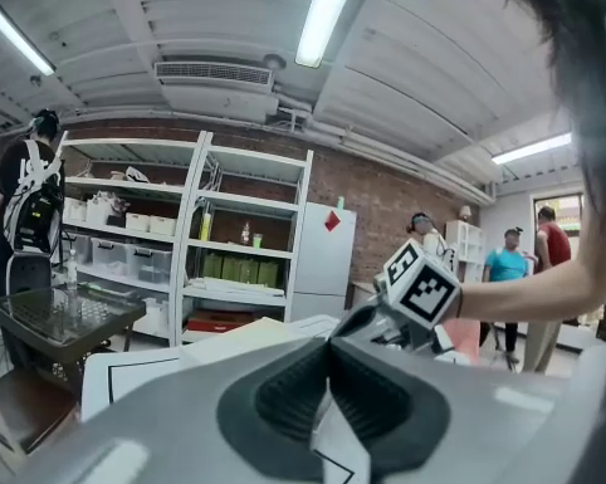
Prompt: pixel column 233, row 209 or pixel column 479, row 245 nearer to camera
Response: Weighing pixel column 233, row 209 against pixel column 479, row 245 for camera distance, the nearer is pixel column 233, row 209.

Prompt: pixel column 406, row 223 or pixel column 189, row 91 nearer to camera
Response: Weighing pixel column 406, row 223 against pixel column 189, row 91 for camera distance, the nearer is pixel column 189, row 91.

Prompt: pixel column 181, row 150 or pixel column 338, row 170 nearer to camera
Response: Weighing pixel column 181, row 150 against pixel column 338, row 170 for camera distance, the nearer is pixel column 181, row 150.

Prompt: Give the 3D distance separating pixel column 233, row 209 and pixel column 338, row 170. [cm]
Response: The actual distance between pixel column 233, row 209 and pixel column 338, row 170 is close to 151 cm.

Prompt: How far does the camera sit from pixel column 155, row 234? [cm]
Response: Pixel column 155, row 234 lies at roughly 153 cm from the camera.

Prompt: For the log: distance between pixel column 181, row 150 and pixel column 406, row 223? [cm]
Response: As the crow flies, pixel column 181, row 150 to pixel column 406, row 223 is 314 cm.

